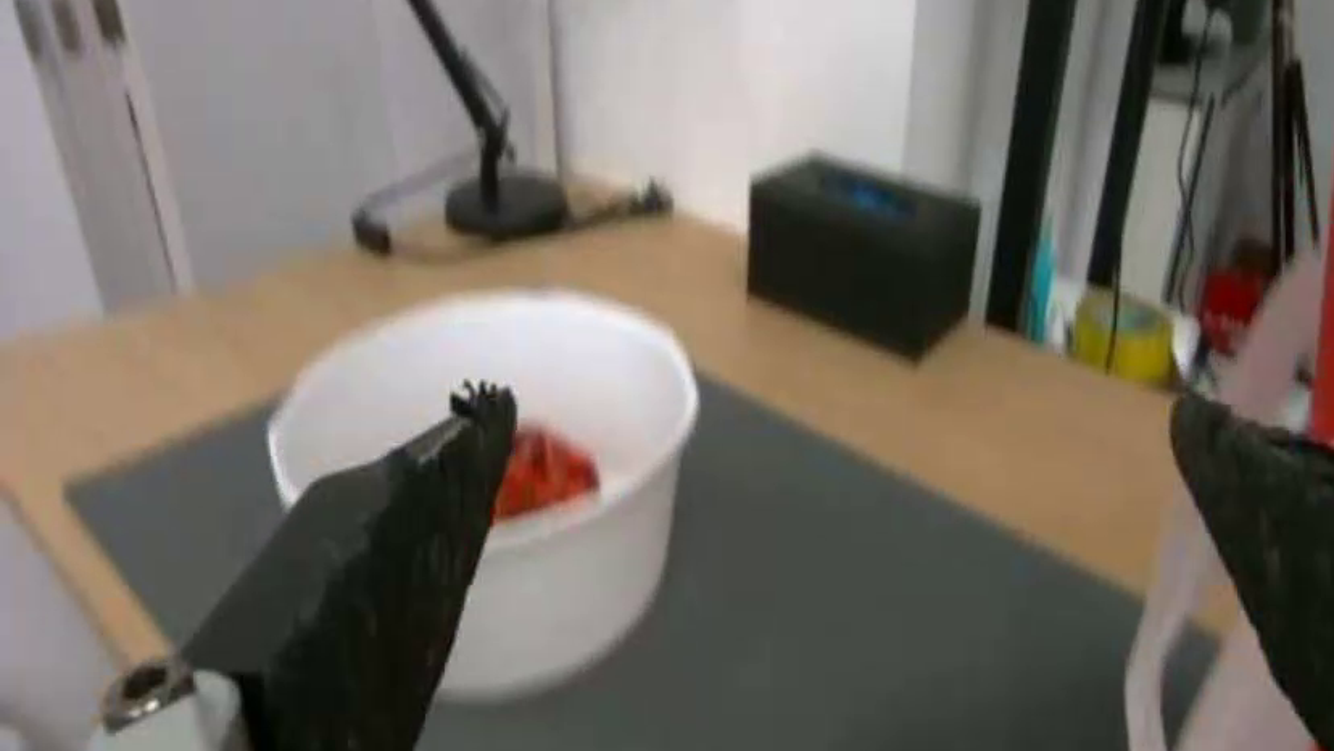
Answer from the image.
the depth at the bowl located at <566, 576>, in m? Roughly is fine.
0.38 m
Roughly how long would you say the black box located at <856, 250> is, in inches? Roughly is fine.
9 in
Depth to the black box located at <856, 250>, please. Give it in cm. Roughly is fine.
73 cm
